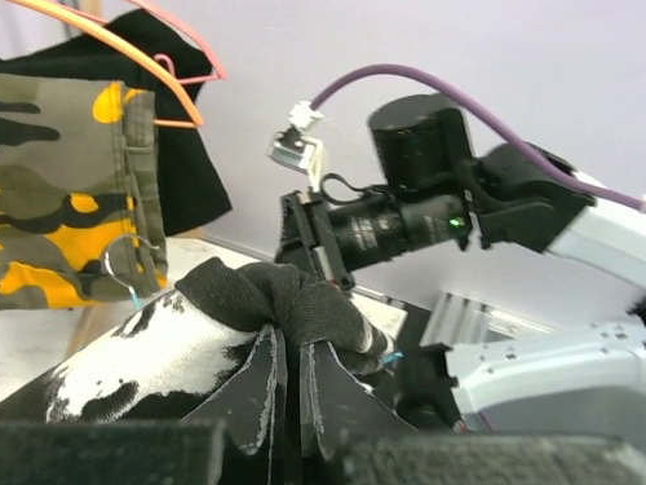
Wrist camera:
The distance between the lens and the point at (x=376, y=179) is 82 centimetres.
Between the point at (x=544, y=358) and the point at (x=628, y=44), the more distant from the lens is the point at (x=628, y=44).
Seen from the camera, the point at (x=544, y=379) lies at a depth of 52 centimetres.
The point at (x=490, y=82) has a depth from the camera of 69 centimetres.
The distance separating the point at (x=544, y=379) and the point at (x=376, y=198) is roughly 27 centimetres.
Seen from the camera, the point at (x=460, y=140) lies at a depth of 39 centimetres.
The real-world distance between the point at (x=628, y=44) and the point at (x=376, y=179) is approximately 36 centimetres.
The direct distance between the point at (x=544, y=358) and the point at (x=490, y=82) works out to 37 centimetres.
